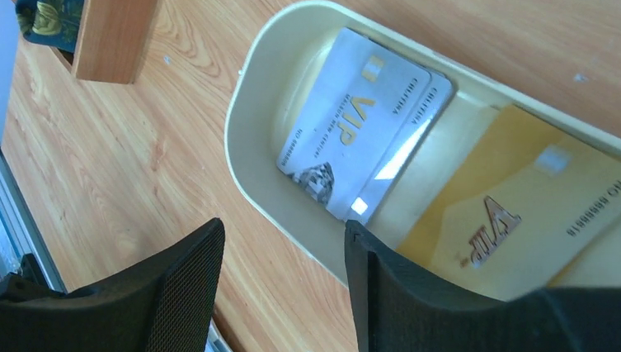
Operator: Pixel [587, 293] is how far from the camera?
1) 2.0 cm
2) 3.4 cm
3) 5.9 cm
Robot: 2) 3.4 cm
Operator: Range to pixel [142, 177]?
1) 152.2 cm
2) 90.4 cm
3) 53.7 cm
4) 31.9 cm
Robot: 4) 31.9 cm
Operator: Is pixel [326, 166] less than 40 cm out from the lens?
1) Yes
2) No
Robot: 1) Yes
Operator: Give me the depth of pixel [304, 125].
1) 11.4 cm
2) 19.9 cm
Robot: 2) 19.9 cm
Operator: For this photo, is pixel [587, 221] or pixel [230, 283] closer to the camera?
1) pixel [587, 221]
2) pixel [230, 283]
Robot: 1) pixel [587, 221]
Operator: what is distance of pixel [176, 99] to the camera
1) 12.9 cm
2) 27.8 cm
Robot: 2) 27.8 cm
